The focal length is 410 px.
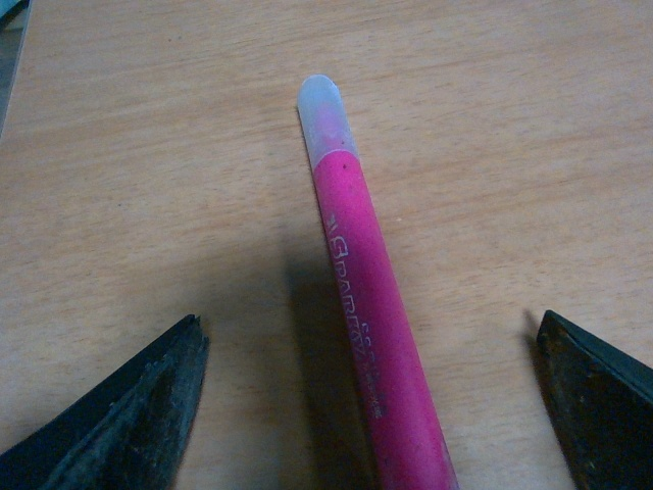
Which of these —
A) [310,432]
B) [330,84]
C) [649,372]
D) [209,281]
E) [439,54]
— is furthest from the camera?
[439,54]

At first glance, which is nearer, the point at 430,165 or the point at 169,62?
the point at 430,165

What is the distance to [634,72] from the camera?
0.498 ft

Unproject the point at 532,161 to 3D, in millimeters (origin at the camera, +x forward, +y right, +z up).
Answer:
(132, 67, 29)

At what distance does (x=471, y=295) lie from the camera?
0.364 feet

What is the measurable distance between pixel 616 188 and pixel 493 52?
0.074 meters

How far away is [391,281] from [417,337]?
18 millimetres

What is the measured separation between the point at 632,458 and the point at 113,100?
0.612ft

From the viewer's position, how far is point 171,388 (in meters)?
0.084

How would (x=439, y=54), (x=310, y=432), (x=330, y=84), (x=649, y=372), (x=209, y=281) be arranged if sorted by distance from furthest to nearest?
(x=439, y=54)
(x=330, y=84)
(x=209, y=281)
(x=310, y=432)
(x=649, y=372)

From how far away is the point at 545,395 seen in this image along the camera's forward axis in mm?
96

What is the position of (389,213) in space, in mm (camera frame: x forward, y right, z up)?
(125, 19, 11)

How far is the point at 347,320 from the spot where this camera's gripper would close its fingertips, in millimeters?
6

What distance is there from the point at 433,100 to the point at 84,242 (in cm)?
12.8

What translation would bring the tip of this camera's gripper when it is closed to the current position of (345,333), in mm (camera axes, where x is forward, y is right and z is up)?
(6, -4, 0)

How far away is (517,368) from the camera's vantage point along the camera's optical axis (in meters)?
0.100

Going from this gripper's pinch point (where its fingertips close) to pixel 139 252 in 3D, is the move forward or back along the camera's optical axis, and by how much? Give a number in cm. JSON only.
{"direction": "forward", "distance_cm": 2.1}

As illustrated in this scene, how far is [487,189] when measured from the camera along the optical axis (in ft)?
0.420

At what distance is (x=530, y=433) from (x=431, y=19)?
0.164m

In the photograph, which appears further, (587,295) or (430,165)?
(430,165)

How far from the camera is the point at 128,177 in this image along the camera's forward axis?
0.137m

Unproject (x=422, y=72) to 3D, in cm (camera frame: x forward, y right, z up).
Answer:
(15.8, 3.8, 6.9)

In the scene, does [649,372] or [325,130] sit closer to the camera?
[649,372]

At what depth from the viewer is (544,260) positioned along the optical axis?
114mm

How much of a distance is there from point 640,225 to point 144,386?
0.137 m

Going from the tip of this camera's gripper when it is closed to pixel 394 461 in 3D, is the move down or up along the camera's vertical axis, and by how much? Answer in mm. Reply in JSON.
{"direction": "down", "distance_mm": 22}

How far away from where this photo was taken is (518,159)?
0.437 feet
